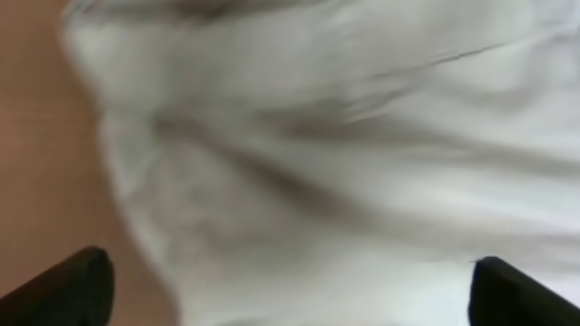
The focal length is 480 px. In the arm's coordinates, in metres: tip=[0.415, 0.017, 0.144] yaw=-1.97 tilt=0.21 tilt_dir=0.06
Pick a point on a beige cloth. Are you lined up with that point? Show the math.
Beige cloth: pixel (412, 134)
Going straight down, the gripper lands at: (322, 95)
Error right in the image ≈ 0.046 m
Error up in the image ≈ -0.019 m
Image right, in the arm's axes = (cos(yaw), sin(yaw)) = (cos(-1.97), sin(-1.97)) = (-0.389, -0.921)
Image up, in the arm's axes = (-sin(yaw), cos(yaw)) = (0.921, -0.389)
Move = error right × image right + error up × image up = 0.046 × (-0.389, -0.921) + (-0.019) × (0.921, -0.389) = (-0.035, -0.035) m
New position = tip + move = (0.415, 0.017) + (-0.035, -0.035) = (0.380, -0.018) m
Distance to move = √((-0.035)² + (-0.035)²) = 0.049 m
Lined up (within 0.02 m)? 0.049 ≥ 0.02, so no
